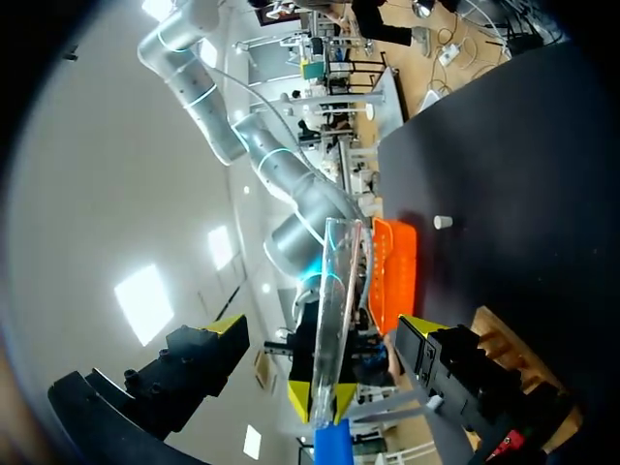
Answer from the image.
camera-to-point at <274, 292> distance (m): 5.47
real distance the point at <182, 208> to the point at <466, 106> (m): 2.73
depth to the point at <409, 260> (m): 0.43
